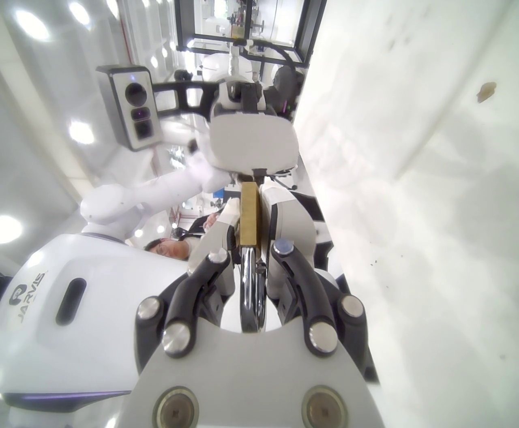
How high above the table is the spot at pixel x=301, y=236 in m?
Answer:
0.140 m
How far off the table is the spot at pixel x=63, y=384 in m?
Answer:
0.392 m
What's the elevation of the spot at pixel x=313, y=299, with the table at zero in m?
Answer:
0.144 m
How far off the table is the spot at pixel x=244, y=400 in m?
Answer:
0.168 m
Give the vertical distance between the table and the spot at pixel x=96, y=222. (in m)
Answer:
0.473 m
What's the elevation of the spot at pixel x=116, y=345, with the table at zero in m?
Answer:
0.327 m
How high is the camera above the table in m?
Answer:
0.174 m
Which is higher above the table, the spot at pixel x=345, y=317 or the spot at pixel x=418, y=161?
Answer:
the spot at pixel x=345, y=317
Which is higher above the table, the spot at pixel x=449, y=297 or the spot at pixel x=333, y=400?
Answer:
the spot at pixel x=333, y=400
